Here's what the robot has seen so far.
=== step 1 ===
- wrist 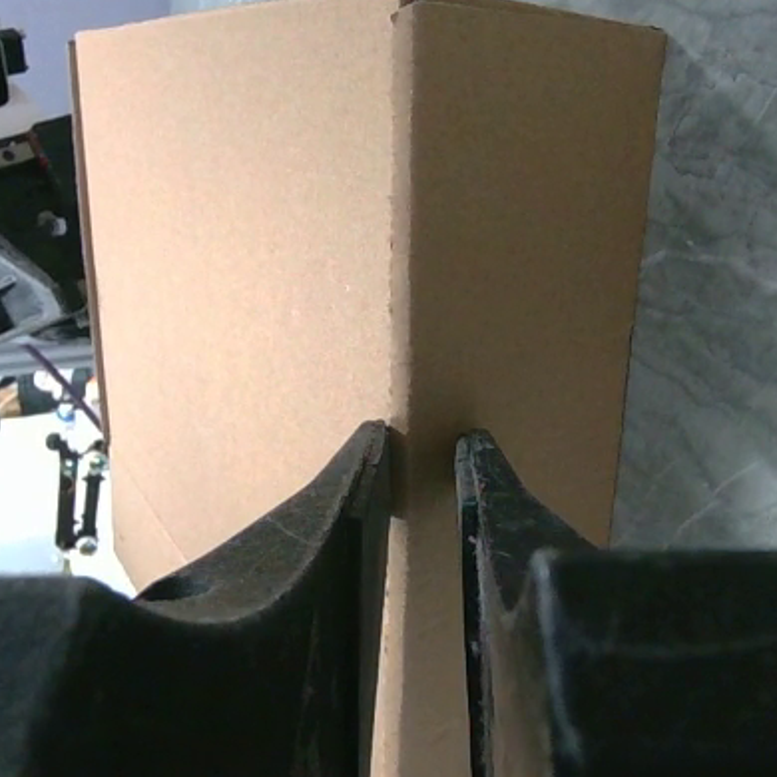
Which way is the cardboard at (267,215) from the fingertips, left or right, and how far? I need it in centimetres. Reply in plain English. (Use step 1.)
Approximately 4.1 cm left.

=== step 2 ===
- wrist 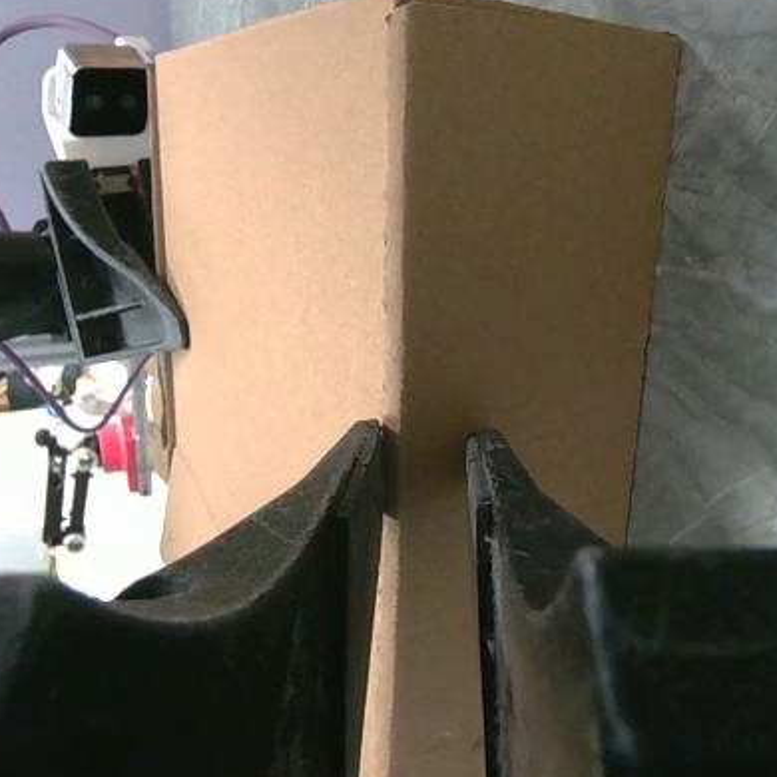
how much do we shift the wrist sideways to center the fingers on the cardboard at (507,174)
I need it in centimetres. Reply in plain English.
It comes to 1.1 cm right.

